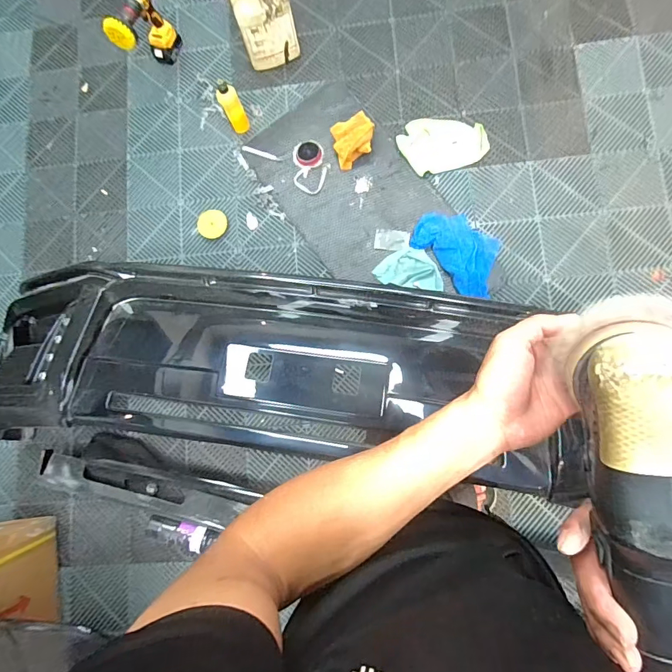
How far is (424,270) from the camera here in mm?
1301

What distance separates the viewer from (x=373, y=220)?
138.1 cm

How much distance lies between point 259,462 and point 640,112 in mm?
1647

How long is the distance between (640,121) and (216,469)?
1.75 meters

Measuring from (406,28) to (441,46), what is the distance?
0.14 meters

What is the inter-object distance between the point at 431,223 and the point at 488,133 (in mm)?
384

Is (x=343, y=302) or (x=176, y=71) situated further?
(x=176, y=71)

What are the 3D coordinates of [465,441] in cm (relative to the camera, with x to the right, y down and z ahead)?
(10.3, 8.4, 33.6)

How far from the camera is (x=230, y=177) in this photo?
142.8 centimetres

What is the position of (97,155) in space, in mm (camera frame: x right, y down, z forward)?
(-812, -613, 1438)

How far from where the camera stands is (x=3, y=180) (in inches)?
57.73

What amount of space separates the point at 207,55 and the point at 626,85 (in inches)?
55.47

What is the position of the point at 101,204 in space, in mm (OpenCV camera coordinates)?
(-799, -446, 1439)

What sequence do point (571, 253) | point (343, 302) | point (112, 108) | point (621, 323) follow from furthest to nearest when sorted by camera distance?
point (112, 108)
point (571, 253)
point (343, 302)
point (621, 323)

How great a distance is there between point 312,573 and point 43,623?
58.83 inches

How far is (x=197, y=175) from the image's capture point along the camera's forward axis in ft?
4.71

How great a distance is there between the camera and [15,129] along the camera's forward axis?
148.4cm

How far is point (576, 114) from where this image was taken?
4.478ft

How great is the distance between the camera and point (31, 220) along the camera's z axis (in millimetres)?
1432

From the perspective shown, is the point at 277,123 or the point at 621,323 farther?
the point at 277,123

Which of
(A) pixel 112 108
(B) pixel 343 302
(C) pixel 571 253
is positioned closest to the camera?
(B) pixel 343 302

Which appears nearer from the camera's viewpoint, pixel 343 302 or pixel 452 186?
pixel 343 302

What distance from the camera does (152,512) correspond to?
1.26 metres
